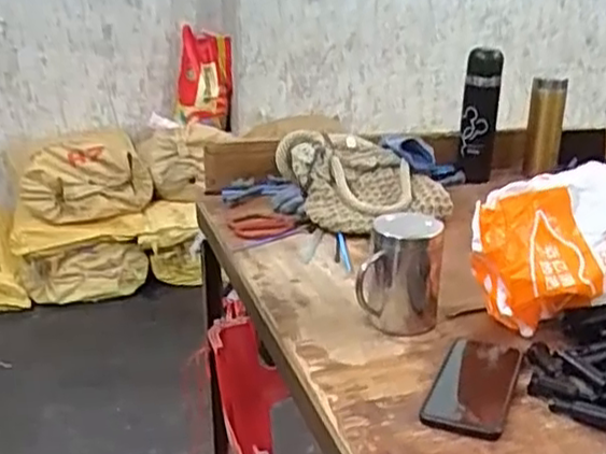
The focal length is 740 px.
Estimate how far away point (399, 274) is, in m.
0.799
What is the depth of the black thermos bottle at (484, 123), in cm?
133.6
